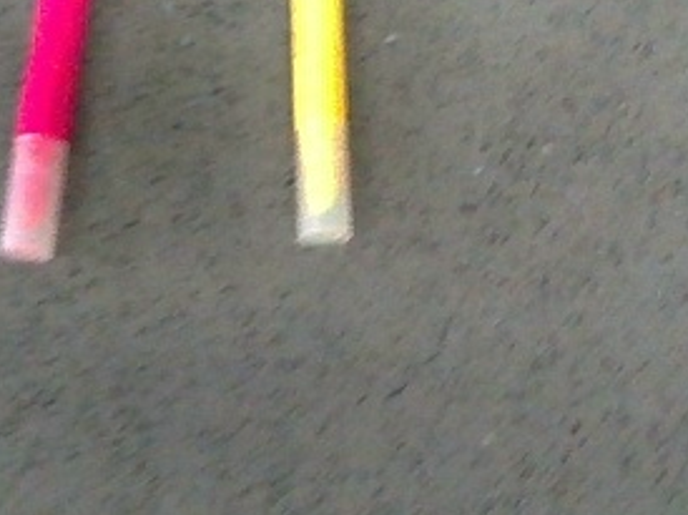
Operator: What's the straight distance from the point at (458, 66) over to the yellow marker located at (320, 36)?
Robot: around 0.045 meters
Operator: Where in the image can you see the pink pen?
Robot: (59, 36)
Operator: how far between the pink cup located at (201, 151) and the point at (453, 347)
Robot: pink cup not found
